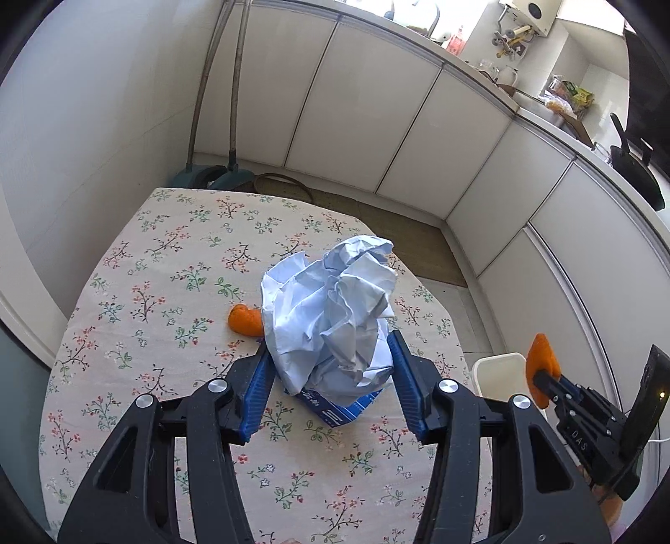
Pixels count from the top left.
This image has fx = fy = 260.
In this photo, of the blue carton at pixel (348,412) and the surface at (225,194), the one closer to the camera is the blue carton at pixel (348,412).
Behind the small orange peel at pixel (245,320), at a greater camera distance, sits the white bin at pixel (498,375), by twenty centimetres.
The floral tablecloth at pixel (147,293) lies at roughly twenty-seven centimetres from the camera.
